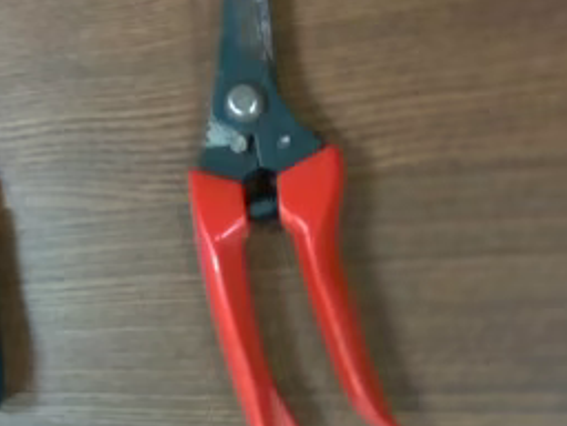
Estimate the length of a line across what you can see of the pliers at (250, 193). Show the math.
Actual span ~ 4.9 cm
Endpoints: (191, 206), (341, 174)
Span in the image = sqrt((341 - 191)**2 + (206 - 174)**2) = 153 px
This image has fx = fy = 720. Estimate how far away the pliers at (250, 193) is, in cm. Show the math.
Depth = focal length * actual span / span in the image = 720 * 4.9 / 153 = 23.1 cm
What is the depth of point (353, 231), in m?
0.240
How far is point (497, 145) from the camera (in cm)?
22.7
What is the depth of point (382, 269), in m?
0.238
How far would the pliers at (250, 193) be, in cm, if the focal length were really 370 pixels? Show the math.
Depth = focal length * actual span / span in the image = 370 * 4.9 / 153 = 11.8 cm
